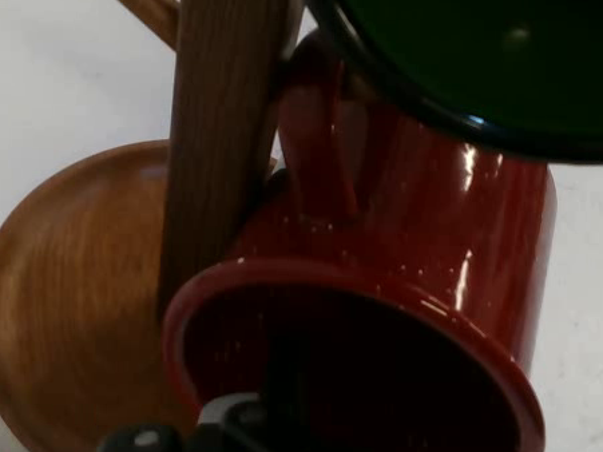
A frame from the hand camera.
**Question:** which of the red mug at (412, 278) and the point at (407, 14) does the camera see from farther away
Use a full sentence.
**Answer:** In terms of distance to the camera, between the red mug at (412, 278) and the point at (407, 14) the larger belongs to the red mug at (412, 278).

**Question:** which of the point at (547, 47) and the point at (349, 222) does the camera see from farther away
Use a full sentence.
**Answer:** In terms of distance to the camera, between the point at (547, 47) and the point at (349, 222) the larger belongs to the point at (349, 222).

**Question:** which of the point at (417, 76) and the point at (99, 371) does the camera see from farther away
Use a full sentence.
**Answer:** In terms of distance to the camera, between the point at (417, 76) and the point at (99, 371) the larger belongs to the point at (99, 371).

